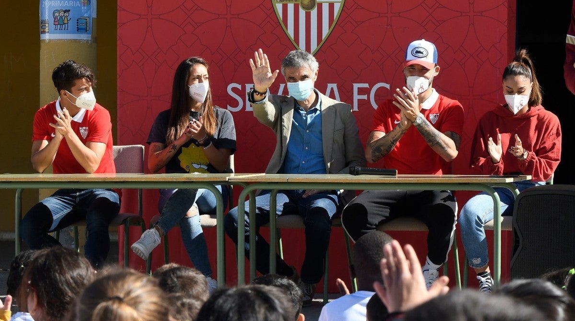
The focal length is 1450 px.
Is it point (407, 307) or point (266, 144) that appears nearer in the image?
point (407, 307)

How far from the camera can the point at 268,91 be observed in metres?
9.12

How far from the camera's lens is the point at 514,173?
27.5 ft

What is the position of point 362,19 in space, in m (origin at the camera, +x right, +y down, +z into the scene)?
(0.50, -0.94, 9.67)

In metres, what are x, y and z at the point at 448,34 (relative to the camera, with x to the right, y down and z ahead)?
(1.06, -0.83, 9.53)

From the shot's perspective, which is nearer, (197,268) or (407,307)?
(407,307)

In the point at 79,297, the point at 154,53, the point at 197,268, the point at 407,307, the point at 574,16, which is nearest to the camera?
the point at 407,307

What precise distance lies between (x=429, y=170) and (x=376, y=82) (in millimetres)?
1145

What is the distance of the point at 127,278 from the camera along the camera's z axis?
3206 mm

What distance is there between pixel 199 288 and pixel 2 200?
11.1 meters

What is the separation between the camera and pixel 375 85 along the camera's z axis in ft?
31.7

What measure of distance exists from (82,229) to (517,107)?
494 cm

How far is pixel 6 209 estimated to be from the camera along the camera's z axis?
15368 millimetres

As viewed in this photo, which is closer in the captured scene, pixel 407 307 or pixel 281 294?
pixel 407 307

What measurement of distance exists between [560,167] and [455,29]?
20.5 feet

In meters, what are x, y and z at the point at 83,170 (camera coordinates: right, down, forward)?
(-1.27, 0.06, 9.06)

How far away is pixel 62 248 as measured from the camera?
4409 millimetres

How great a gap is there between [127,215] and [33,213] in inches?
27.7

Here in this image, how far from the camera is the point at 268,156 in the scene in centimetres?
988

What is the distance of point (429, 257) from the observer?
7.76m

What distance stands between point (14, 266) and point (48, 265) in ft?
3.84

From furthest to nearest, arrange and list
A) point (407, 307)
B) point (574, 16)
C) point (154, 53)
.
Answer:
point (154, 53) > point (574, 16) > point (407, 307)

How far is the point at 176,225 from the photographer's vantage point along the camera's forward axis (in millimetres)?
8530
